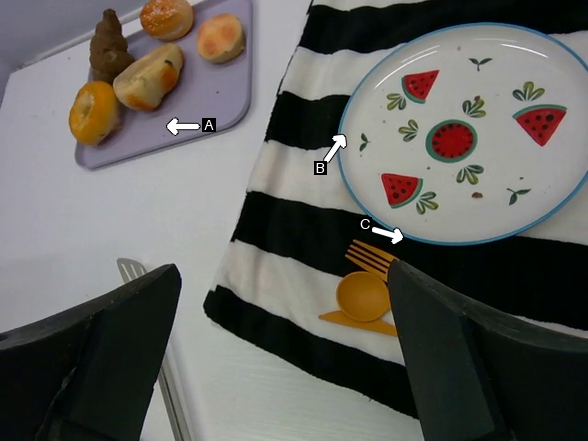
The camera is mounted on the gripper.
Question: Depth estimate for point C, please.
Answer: 30.9 centimeters

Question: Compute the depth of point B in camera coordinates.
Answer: 34.6 centimeters

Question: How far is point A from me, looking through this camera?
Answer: 47.9 centimeters

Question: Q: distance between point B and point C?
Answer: 11.0 centimeters

